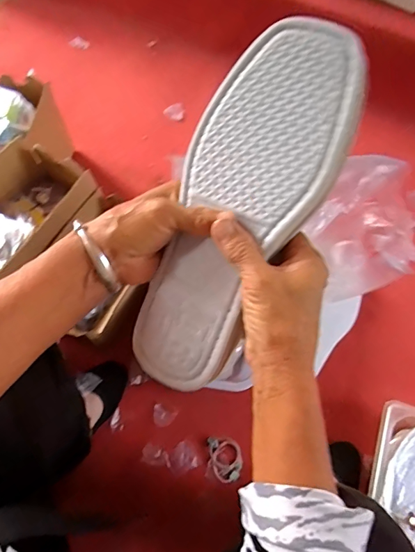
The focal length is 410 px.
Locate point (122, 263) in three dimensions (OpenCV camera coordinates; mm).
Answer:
(-63, -10, 309)

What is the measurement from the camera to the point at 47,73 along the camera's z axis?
108.6 centimetres

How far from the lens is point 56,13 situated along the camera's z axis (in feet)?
3.710

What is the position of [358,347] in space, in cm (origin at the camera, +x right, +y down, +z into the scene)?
(30.0, 14.3, 82.1)

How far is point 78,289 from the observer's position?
1.004ft

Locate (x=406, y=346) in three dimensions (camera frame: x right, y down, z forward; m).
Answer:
(0.394, 0.140, 0.822)

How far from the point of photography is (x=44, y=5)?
1143 mm

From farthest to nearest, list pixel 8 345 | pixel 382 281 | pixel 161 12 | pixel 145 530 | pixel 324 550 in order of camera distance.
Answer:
1. pixel 161 12
2. pixel 145 530
3. pixel 382 281
4. pixel 8 345
5. pixel 324 550

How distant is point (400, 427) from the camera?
0.716 metres

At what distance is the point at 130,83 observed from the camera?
3.658 feet

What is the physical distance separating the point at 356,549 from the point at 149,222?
241 millimetres

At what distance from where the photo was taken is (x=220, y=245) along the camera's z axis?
291 millimetres

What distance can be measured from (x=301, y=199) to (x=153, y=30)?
3.483 feet

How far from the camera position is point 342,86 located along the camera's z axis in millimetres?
269

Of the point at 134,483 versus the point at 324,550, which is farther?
the point at 134,483

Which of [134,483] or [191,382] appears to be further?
[134,483]

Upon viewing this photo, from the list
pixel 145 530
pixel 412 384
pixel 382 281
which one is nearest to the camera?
pixel 382 281

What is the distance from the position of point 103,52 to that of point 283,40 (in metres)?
1.012

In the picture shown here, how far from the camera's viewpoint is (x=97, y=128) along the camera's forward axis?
3.516 feet

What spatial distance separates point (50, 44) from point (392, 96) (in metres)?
0.882

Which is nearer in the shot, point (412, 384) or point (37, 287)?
point (37, 287)

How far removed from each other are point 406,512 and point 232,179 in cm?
60.1

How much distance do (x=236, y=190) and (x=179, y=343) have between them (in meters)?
0.125
